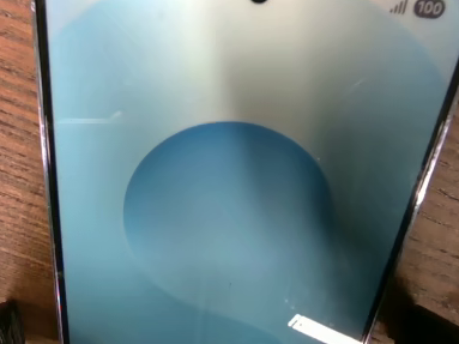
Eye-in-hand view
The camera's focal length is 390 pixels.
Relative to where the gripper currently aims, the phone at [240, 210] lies 0.2 inches right and 1.4 inches up.
